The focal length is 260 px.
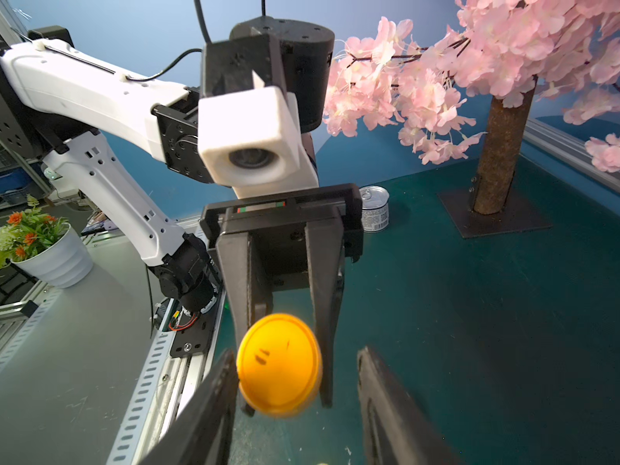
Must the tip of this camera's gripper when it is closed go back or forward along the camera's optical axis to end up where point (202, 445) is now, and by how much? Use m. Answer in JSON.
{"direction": "back", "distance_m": 0.028}

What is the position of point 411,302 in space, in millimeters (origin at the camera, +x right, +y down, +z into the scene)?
(165, 106, 448)

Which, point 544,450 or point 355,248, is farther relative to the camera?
point 544,450

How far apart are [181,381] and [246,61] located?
48.0cm

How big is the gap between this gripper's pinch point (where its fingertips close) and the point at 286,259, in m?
0.078

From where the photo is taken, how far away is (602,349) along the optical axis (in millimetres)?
355

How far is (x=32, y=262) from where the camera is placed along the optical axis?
577 millimetres

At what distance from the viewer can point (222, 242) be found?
0.513ft

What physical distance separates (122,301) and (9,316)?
0.309 meters

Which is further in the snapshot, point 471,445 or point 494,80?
point 494,80

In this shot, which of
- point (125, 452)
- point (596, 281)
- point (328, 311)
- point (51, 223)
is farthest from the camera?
point (51, 223)

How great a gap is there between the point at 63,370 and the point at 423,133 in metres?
0.744

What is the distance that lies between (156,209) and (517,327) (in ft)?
1.834

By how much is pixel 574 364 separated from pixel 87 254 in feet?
3.286

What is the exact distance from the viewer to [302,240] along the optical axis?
0.527 ft

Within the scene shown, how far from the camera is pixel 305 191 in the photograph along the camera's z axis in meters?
0.171

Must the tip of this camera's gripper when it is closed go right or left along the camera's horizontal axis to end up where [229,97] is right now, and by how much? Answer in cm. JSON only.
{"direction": "left", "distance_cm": 2.3}

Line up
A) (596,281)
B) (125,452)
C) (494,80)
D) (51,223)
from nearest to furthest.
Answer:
1. (494,80)
2. (125,452)
3. (596,281)
4. (51,223)

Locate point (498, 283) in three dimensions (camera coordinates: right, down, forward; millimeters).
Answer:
(300, 75, 443)

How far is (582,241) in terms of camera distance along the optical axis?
46.6cm

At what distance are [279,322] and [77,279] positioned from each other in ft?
2.703

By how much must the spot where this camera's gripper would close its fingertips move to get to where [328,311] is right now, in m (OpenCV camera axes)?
(0.014, -0.009, 0.035)

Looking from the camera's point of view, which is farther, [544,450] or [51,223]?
[51,223]

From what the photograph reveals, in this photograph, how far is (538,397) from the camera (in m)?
0.333

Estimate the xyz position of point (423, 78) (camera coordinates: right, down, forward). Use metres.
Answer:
(0.133, -0.170, 0.308)

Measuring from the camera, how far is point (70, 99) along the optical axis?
0.245 m

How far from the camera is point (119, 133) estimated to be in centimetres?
25.7
